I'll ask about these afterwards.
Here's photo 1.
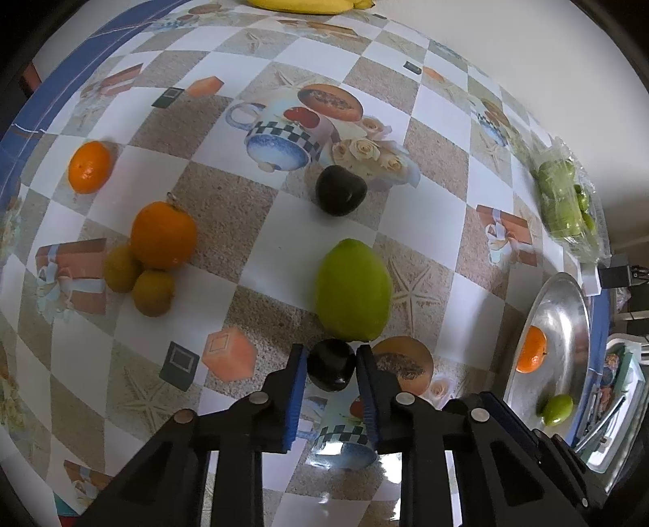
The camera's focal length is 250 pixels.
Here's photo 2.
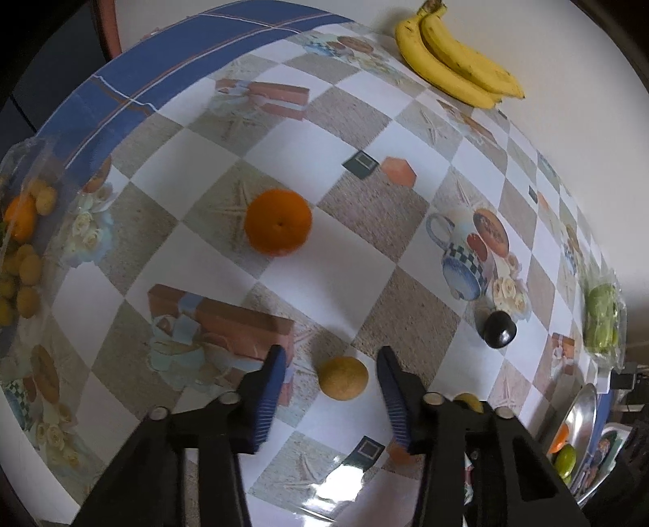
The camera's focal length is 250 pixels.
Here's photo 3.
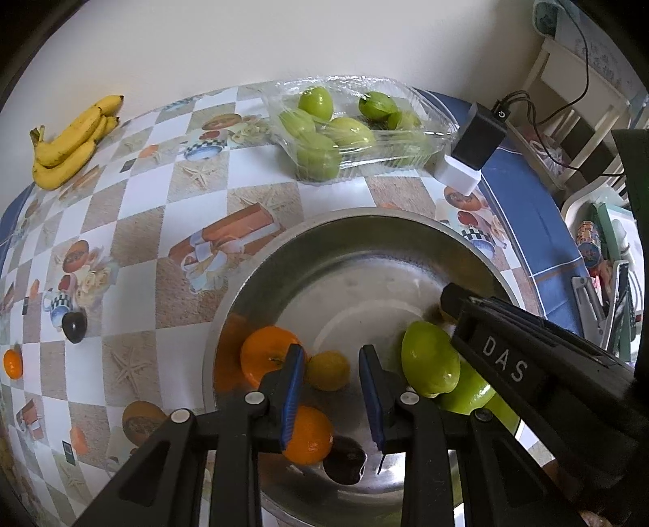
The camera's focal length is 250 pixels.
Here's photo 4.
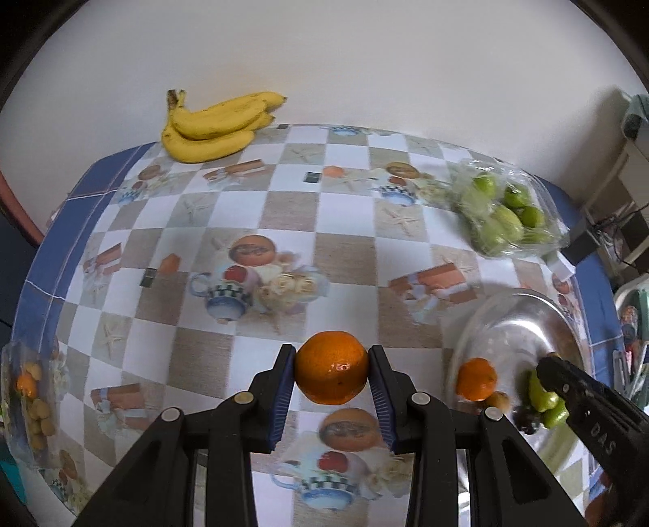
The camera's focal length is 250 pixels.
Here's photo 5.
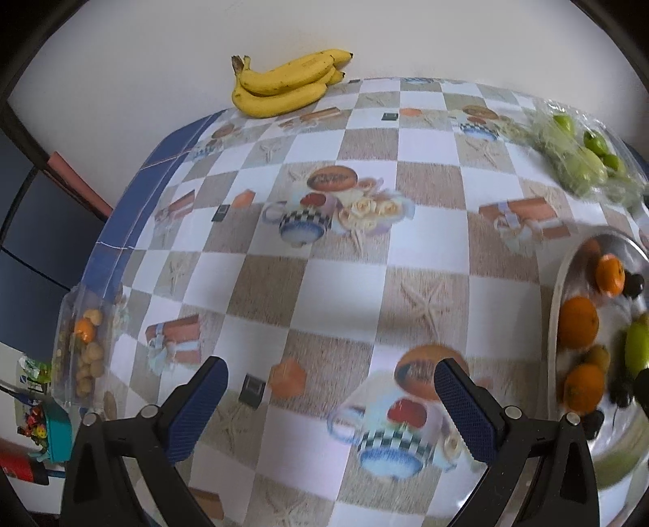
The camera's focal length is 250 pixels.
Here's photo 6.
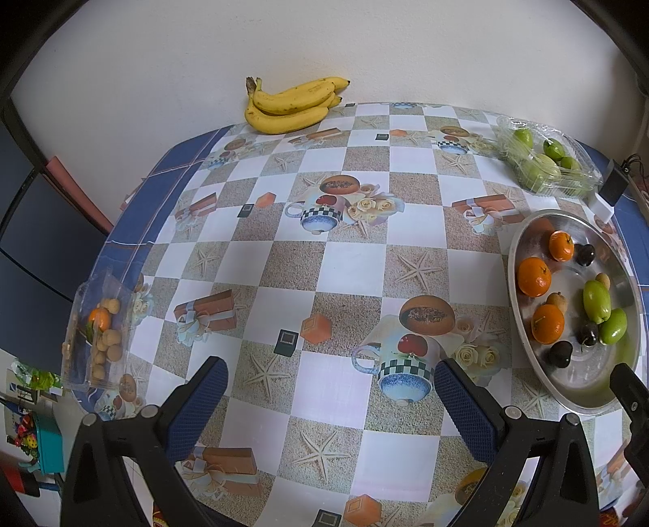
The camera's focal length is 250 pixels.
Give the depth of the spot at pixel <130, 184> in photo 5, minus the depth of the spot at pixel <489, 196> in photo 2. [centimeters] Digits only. 25
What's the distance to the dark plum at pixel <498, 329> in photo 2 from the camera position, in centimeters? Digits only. 15
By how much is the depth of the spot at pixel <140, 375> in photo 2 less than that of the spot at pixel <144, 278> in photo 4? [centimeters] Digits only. 12
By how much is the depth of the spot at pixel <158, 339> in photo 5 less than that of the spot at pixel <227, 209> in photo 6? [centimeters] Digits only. 12
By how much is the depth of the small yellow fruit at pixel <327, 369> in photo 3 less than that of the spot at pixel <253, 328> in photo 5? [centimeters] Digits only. 6
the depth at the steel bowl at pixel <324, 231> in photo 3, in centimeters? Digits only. 17
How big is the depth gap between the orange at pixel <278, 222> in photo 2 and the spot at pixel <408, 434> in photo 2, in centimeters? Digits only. 6
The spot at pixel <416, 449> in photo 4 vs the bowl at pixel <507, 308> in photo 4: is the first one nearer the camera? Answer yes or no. Yes.
